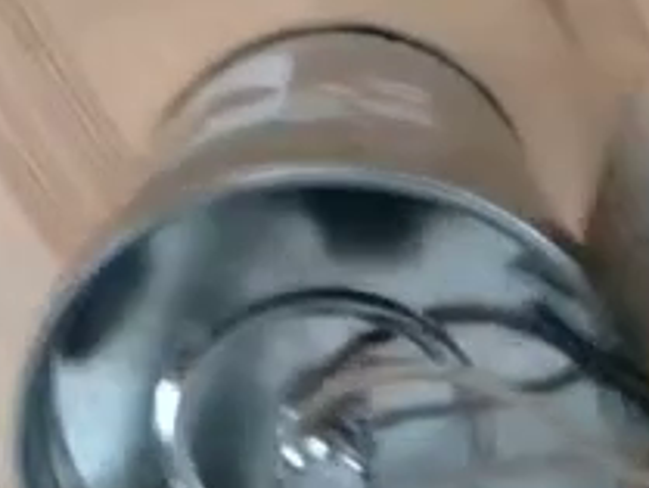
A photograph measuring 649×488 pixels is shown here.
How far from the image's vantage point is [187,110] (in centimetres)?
18.7

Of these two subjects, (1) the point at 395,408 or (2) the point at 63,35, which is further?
(2) the point at 63,35

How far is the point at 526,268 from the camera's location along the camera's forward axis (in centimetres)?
10.2

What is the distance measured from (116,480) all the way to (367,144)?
1.85 inches

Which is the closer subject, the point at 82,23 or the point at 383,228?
the point at 383,228

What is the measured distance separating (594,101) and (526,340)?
95mm

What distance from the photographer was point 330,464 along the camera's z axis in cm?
10.8

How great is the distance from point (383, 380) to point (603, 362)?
0.073 feet

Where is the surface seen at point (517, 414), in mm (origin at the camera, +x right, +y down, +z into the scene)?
(20, 18, 104)

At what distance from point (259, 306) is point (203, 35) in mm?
93

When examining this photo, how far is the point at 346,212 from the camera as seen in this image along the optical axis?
0.333ft

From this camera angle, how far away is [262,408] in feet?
0.353

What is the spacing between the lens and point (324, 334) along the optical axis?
0.104m

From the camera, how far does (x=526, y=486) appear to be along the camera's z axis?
0.107 metres

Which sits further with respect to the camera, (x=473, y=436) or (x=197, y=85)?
(x=197, y=85)

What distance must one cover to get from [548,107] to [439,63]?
0.021 meters

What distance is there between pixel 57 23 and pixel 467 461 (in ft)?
0.392

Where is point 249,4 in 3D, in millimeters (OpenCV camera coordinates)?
(-14, -42, 183)

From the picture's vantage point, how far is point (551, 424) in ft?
0.343

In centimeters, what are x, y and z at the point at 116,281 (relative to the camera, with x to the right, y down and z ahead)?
(-2.2, 0.4, 10.4)

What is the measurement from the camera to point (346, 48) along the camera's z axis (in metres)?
0.185
